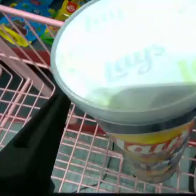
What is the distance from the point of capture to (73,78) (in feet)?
0.254

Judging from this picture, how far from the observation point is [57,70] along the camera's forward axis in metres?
0.082

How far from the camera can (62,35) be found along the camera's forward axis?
9.0cm

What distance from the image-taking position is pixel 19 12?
0.684 ft

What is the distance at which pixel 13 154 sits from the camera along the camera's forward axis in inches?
3.25
